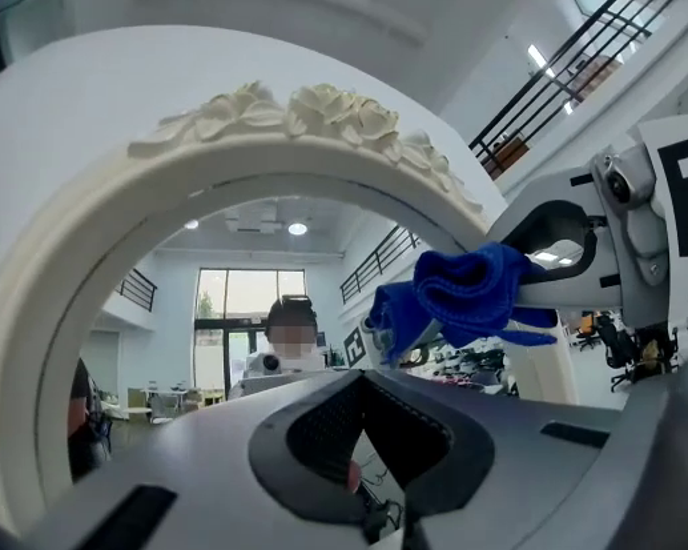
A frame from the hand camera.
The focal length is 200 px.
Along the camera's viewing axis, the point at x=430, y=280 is 11 centimeters out.
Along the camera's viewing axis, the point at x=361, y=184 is 17 centimeters out.
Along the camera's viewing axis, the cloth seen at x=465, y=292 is 10 centimeters out.
